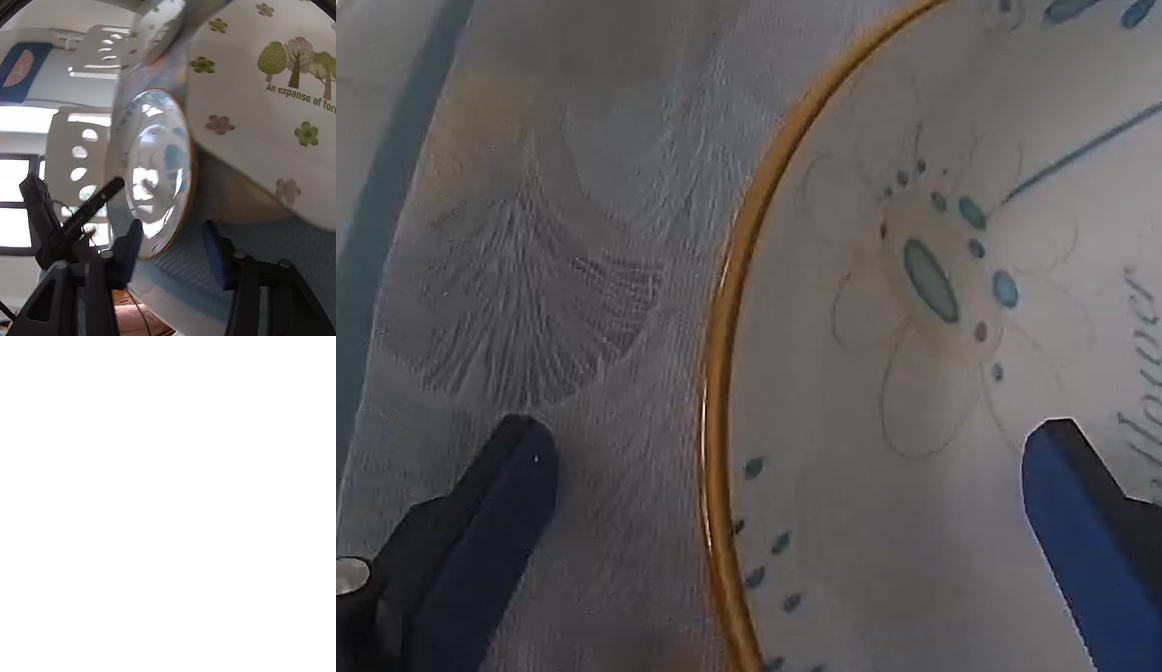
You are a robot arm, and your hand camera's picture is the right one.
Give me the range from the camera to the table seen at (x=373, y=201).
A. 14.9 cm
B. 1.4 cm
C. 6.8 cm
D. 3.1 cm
A.
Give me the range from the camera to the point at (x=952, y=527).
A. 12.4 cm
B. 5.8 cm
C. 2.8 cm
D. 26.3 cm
A.
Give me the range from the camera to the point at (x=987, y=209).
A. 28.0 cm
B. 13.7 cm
B.
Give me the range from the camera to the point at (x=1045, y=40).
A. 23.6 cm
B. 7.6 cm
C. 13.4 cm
C.
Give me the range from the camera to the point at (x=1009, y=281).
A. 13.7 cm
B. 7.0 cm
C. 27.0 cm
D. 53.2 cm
A.
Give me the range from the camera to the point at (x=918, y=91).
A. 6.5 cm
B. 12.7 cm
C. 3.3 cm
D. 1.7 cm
B.
